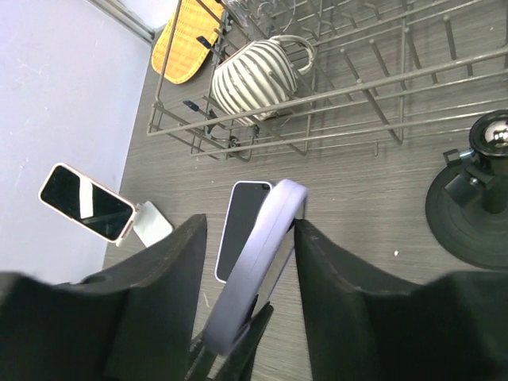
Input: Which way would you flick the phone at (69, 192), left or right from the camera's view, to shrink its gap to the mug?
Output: Right.
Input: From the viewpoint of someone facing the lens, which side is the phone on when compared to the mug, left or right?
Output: Right.
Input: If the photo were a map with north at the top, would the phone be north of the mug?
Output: No.
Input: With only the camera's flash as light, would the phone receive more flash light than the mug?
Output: No.
